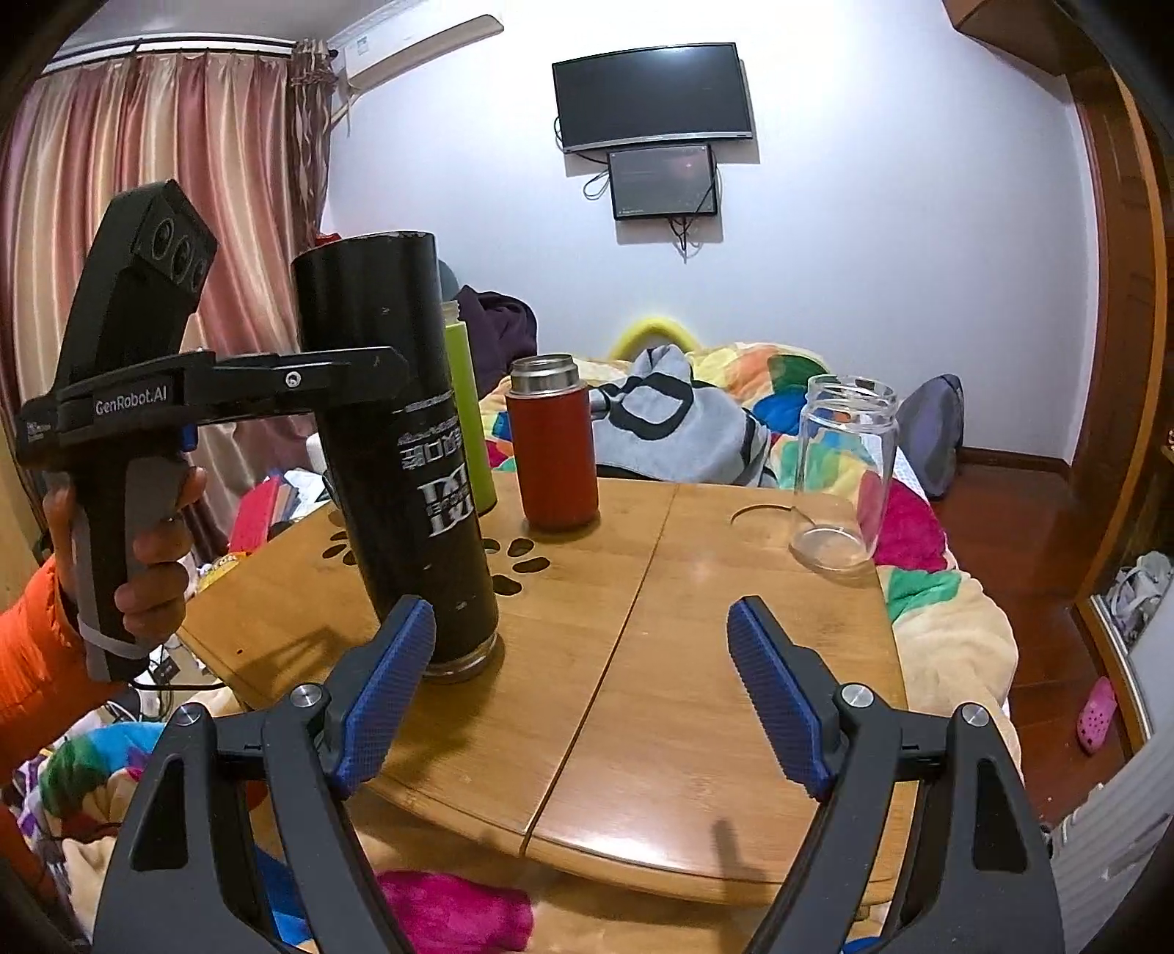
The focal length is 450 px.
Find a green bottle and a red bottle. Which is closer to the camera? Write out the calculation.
Green bottle: at (486, 478), depth ≈ 38.2 cm
Red bottle: at (548, 405), depth ≈ 30.0 cm
Compare the depths: 30.0 < 38.2
Closer to the camera: red bottle
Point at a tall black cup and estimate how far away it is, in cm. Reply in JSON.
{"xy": [373, 289], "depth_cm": 13.3}
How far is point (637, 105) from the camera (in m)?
1.23
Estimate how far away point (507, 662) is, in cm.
22.5
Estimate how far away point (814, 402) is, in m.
0.25
